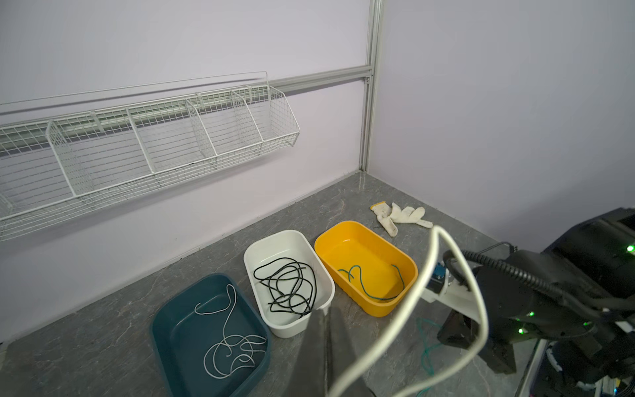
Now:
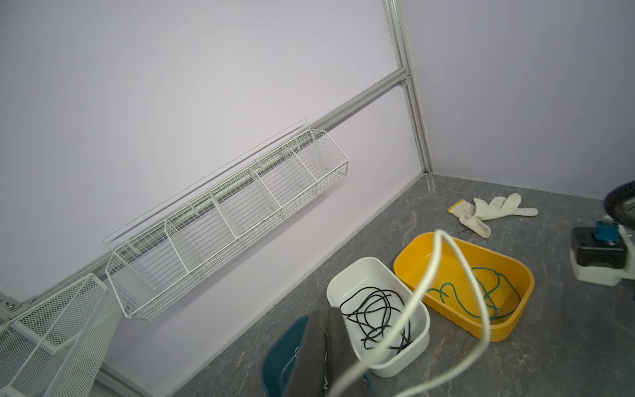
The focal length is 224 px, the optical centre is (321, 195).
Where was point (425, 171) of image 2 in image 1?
[360, 168]
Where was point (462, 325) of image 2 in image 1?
[358, 301]
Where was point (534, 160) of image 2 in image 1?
[441, 186]
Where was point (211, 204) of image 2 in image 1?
[125, 125]
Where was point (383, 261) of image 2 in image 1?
[306, 237]
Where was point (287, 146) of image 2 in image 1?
[239, 93]
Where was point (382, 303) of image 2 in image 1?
[296, 274]
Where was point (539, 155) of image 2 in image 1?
[445, 183]
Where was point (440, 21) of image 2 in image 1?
[412, 38]
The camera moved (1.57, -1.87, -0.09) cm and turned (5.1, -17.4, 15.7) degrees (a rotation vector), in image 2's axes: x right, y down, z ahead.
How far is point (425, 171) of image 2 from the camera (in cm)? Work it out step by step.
In image 1: (360, 168)
Lens distortion: small
Without the rotation = (360, 168) rotated by (-5.1, 17.4, -15.7) degrees = (428, 166)
Parallax in y = 166 - 171 = -5 px, too small to triangulate
Depth: about 98.4 cm
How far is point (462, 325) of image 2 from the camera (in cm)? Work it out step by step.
In image 1: (358, 301)
Lens distortion: small, but non-square pixels can throw off triangulation
Depth: about 42.8 cm
